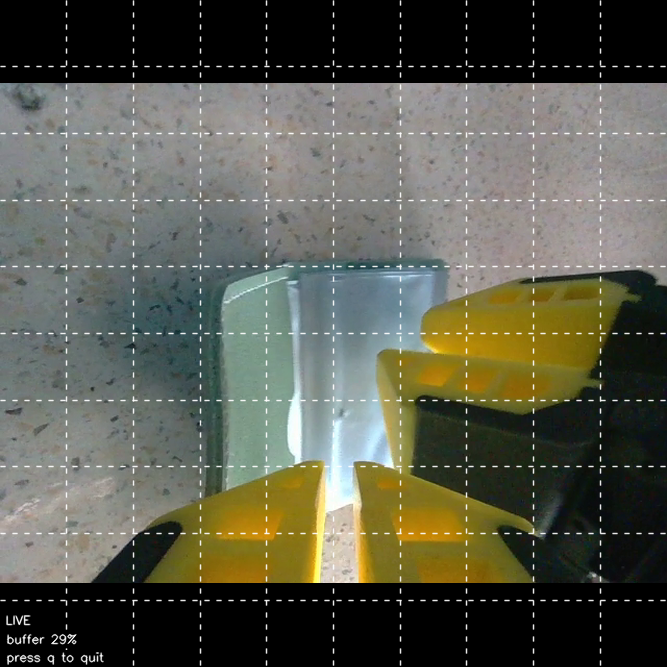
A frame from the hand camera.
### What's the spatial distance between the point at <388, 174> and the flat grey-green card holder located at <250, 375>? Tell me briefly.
Around 0.098 m.

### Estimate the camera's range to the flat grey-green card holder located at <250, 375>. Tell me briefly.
About 0.133 m.

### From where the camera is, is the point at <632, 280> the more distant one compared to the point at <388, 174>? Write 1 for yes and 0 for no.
0

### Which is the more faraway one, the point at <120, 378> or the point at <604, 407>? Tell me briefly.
It would be the point at <120, 378>.

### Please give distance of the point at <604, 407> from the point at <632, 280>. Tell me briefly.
0.060 m or so.

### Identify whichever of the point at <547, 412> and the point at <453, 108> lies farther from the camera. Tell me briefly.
The farther one is the point at <453, 108>.

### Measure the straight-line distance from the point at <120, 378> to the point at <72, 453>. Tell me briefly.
About 0.024 m, straight-line.

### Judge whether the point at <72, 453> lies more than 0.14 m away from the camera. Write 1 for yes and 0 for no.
0

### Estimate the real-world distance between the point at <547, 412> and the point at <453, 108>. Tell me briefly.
About 0.154 m, straight-line.

